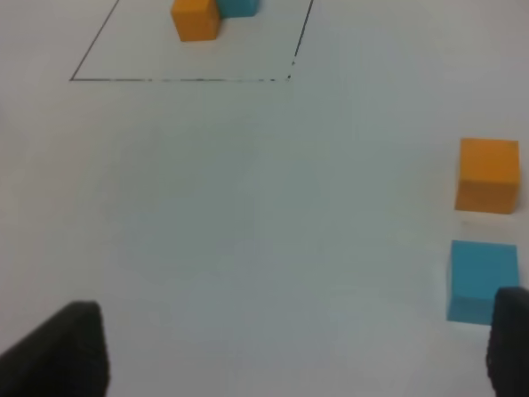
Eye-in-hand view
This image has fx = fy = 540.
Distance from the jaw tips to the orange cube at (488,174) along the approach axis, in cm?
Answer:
23.9 cm along the approach axis.
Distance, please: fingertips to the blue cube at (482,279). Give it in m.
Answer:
0.245 m from the fingertips.
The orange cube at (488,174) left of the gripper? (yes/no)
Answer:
No.
